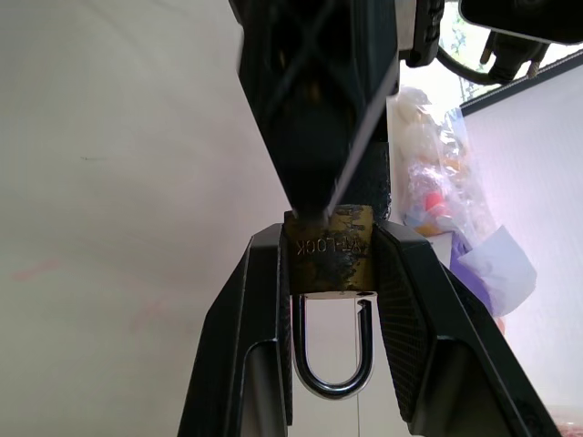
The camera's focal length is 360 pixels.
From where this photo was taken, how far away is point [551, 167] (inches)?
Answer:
The depth is 27 inches.
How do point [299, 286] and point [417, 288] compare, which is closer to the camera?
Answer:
Point [417, 288] is nearer.
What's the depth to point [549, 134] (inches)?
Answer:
It's roughly 29 inches from the lens.
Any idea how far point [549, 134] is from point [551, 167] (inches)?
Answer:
Somewhere around 3 inches.
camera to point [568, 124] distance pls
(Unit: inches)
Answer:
Maybe 28 inches.
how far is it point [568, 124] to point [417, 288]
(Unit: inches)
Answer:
approx 34 inches
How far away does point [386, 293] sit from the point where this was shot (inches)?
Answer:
The depth is 3 inches.
